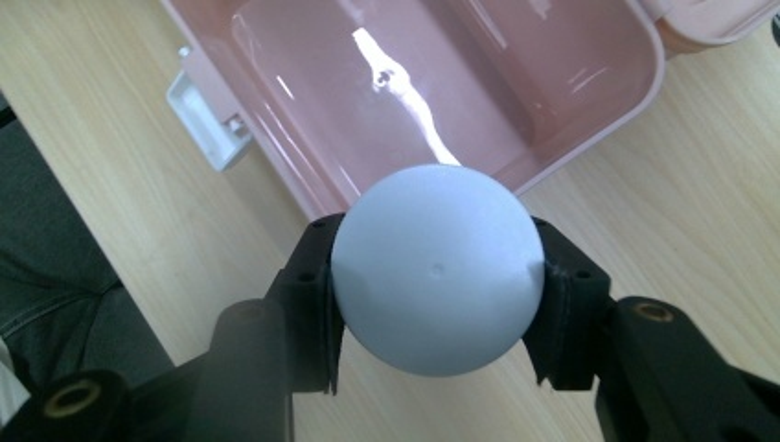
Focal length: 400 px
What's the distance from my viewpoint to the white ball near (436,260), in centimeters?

8.0 cm

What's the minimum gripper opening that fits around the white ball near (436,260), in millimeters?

43 mm

